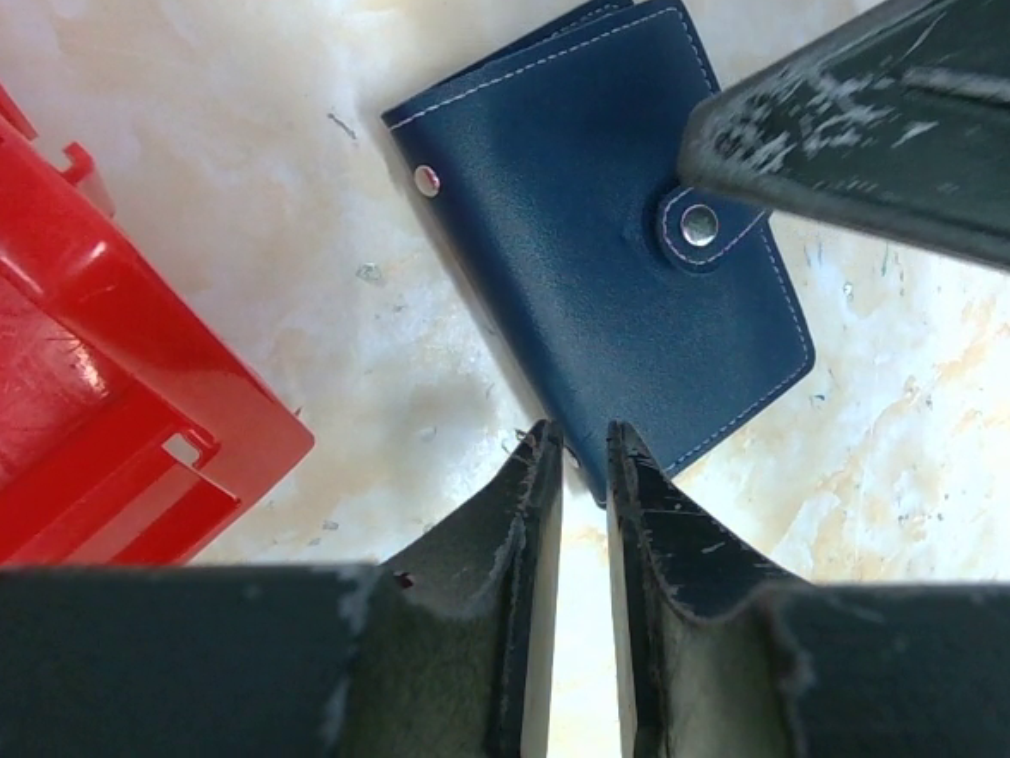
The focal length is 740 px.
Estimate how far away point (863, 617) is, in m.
0.039
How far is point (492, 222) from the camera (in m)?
0.156
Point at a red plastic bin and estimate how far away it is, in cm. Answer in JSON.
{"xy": [91, 379], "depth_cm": 13.6}
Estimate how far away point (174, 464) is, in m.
0.102
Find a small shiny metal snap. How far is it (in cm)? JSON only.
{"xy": [699, 220], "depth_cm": 17.5}
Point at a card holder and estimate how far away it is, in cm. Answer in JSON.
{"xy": [627, 275], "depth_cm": 17.2}
